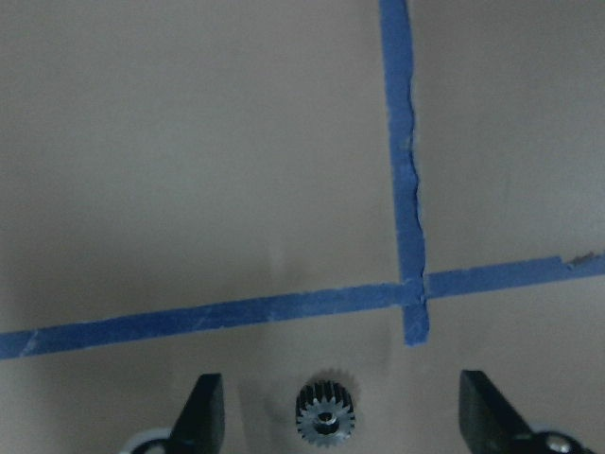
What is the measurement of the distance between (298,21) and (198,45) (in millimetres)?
33

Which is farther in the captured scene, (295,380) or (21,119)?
(295,380)

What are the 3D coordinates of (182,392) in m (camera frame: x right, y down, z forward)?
(-0.046, 0.062, 0.166)

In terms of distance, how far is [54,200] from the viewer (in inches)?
5.81

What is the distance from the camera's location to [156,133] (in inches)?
5.67

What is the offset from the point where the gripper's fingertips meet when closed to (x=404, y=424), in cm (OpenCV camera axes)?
(2.7, 2.0, 1.3)

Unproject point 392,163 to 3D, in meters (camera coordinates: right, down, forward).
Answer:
(0.030, -0.022, 0.150)

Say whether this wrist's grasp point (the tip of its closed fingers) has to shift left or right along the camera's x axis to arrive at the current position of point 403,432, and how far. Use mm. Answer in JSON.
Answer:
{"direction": "right", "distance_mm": 27}

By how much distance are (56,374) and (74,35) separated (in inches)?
4.67

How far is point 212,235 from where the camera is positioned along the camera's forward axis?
15.2cm

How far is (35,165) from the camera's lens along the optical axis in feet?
0.475

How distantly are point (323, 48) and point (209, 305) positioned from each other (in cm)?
9.6

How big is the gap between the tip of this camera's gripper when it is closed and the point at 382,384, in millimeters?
20

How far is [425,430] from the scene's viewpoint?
0.175 meters

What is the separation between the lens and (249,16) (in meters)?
0.137

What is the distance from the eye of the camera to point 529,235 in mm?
158

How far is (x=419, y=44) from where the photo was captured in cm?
14.2

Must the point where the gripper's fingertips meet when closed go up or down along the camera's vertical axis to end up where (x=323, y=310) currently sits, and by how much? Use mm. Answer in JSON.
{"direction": "up", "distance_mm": 27}

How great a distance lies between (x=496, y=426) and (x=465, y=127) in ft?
0.304

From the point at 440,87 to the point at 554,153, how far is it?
4.7cm

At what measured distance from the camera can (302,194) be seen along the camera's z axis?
0.495 ft

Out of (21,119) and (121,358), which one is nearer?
(21,119)

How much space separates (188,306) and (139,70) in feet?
0.267

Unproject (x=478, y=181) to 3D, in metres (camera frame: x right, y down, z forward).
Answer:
(0.060, -0.017, 0.153)
